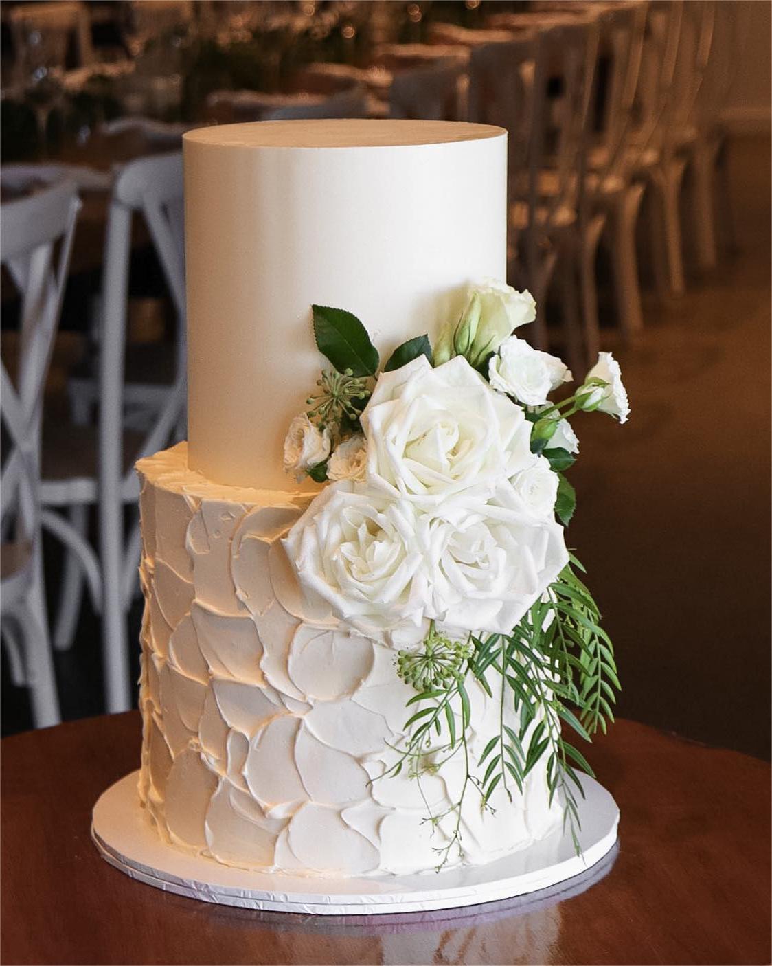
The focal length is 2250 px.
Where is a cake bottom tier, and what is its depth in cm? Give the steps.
Pixel: (291, 707)
Endpoints: (137, 466), (433, 866)
Size in pixels = √((433 − 137)² + (866 − 466)²) = 498 px
Real size ≈ 25.6 cm
Depth = focal length × real size ÷ size in pixels = 2250 × 25.6 ÷ 498 = 115.7 cm
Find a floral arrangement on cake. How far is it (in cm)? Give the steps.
Pixel: (458, 537)
Endpoints: (415, 339), (574, 841)
Size in pixels = √((574 − 415)² + (841 − 339)²) = 527 px
Real size ≈ 25.8 cm
Depth = focal length × real size ÷ size in pixels = 2250 × 25.8 ÷ 527 = 110.2 cm
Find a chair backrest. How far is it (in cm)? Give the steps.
Pixel: (168, 244)
Endpoints: (119, 497), (154, 157)
Size in pixels = √((154 − 119)² + (497 − 157)²) = 342 px
Real size ≈ 36.4 cm
Depth = focal length × real size ÷ size in pixels = 2250 × 36.4 ÷ 342 = 239.5 cm
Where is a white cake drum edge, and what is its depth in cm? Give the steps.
Pixel: (346, 896)
Endpoints: (102, 857), (593, 865)
Size in pixels = √((593 − 102)² + (865 − 857)²) = 491 px
Real size ≈ 25.4 cm
Depth = focal length × real size ÷ size in pixels = 2250 × 25.4 ÷ 491 = 116.4 cm
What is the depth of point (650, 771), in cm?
131.0
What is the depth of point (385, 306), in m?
1.137
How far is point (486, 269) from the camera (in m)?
1.168
